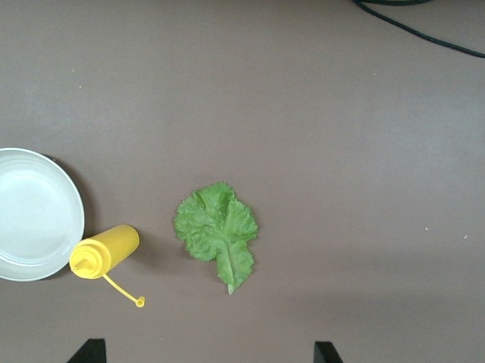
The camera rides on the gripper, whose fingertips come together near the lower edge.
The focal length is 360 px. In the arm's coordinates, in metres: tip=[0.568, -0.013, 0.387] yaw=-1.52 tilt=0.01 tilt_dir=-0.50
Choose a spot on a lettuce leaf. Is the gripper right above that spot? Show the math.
Lettuce leaf: at (214, 224)
Where the gripper would land: (226, 233)
Error right in the picture ≈ -0.017 m
Error up in the picture ≈ 0.013 m
Picture right, in the arm's axes = (cos(yaw), sin(yaw)) = (cos(-1.52), sin(-1.52)) = (0.051, -0.999)
Picture up, in the arm's axes = (-sin(yaw), cos(yaw)) = (0.999, 0.051)
Move = error right * picture right + error up * picture up = -0.017 * (0.051, -0.999) + 0.013 * (0.999, 0.051) = (0.012, 0.018) m
Goal = tip + move = (0.568, -0.013) + (0.012, 0.018) = (0.580, 0.005) m
Length of the move = sqrt(0.012^2 + 0.018^2) = 0.022 m
Lined up (within 0.02 m)? 0.022 >= 0.02, so no
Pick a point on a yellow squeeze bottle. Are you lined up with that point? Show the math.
Yellow squeeze bottle: at (99, 253)
Where the gripper would land: (226, 233)
Error right in the picture ≈ -0.142 m
Error up in the picture ≈ -0.003 m
Picture right, in the arm's axes = (cos(yaw), sin(yaw)) = (cos(-1.52), sin(-1.52)) = (0.051, -0.999)
Picture up, in the arm's axes = (-sin(yaw), cos(yaw)) = (0.999, 0.051)
Move = error right * picture right + error up * picture up = -0.142 * (0.051, -0.999) + (-0.003) * (0.999, 0.051) = (-0.010, 0.142) m
Goal = tip + move = (0.568, -0.013) + (-0.010, 0.142) = (0.558, 0.129) m
Length of the move = sqrt((-0.010)^2 + 0.142^2) = 0.142 m
Lined up (within 0.02 m)? 0.142 >= 0.02, so no
